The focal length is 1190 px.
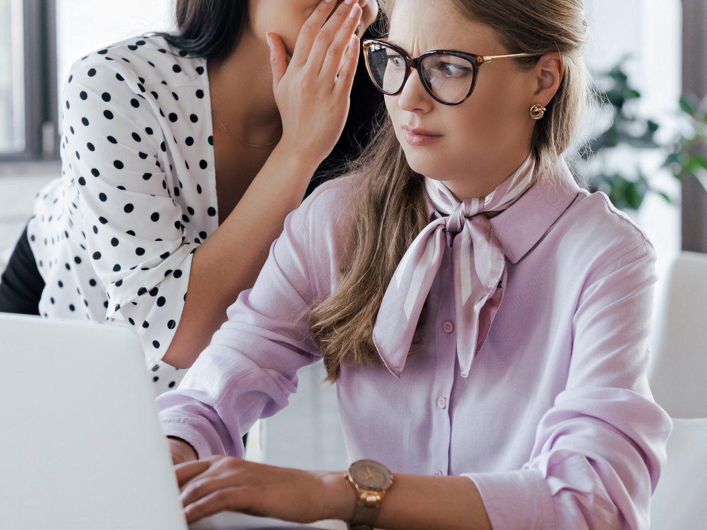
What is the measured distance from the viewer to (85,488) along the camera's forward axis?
0.87 meters

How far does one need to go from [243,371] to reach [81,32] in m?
3.07

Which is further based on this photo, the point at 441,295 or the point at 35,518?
the point at 441,295

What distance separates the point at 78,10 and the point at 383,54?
9.97 feet

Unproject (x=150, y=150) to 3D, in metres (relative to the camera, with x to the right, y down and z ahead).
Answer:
(-0.26, -0.15, 1.53)

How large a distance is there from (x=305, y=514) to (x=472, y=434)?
0.30 meters

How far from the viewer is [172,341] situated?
1498 millimetres

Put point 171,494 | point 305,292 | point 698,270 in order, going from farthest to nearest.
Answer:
point 698,270 > point 305,292 > point 171,494

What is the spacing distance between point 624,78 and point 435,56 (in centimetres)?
410

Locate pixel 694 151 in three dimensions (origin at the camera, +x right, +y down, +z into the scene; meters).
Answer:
(1.61, -0.54, 5.70)

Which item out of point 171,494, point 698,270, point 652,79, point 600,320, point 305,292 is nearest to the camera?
point 171,494

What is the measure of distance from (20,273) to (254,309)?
0.61 metres

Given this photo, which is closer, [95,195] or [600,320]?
[600,320]

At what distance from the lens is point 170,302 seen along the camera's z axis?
57.9 inches

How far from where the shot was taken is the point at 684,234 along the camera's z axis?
593 centimetres

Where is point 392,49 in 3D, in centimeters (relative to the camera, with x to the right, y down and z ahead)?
(4, -23, 124)

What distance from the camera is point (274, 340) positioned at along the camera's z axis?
1.33 metres

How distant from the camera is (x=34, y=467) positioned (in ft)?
2.92

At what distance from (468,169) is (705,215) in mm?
4857

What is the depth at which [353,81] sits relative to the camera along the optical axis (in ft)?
5.31

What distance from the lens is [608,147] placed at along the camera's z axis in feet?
16.8

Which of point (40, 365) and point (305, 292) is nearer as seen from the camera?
point (40, 365)

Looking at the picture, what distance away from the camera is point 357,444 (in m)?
1.35
